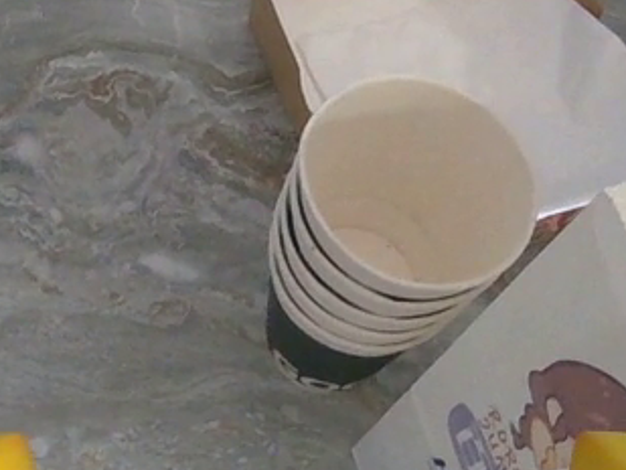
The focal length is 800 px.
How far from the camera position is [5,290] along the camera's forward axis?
16.53 inches

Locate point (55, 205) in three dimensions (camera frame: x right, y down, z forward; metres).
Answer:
(-0.146, -0.017, 0.447)

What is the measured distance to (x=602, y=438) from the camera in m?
0.088

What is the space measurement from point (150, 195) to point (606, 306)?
325 millimetres

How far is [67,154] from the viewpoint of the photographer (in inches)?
18.25

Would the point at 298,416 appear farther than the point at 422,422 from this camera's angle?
Yes

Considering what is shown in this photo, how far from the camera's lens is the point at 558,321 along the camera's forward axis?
20.3 centimetres

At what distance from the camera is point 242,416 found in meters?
0.414

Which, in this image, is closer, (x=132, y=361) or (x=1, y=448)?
(x=1, y=448)

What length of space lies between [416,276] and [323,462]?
115 millimetres

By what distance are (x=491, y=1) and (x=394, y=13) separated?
7.3 centimetres

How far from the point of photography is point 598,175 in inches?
17.87

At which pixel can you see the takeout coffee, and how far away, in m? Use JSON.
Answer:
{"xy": [412, 183], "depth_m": 0.332}

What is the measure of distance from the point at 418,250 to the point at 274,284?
65 mm

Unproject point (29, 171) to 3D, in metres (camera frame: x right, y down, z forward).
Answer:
(-0.164, -0.037, 0.454)

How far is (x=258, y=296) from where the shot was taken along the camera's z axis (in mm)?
445

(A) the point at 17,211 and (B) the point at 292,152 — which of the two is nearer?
(A) the point at 17,211

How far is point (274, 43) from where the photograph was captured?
492 millimetres
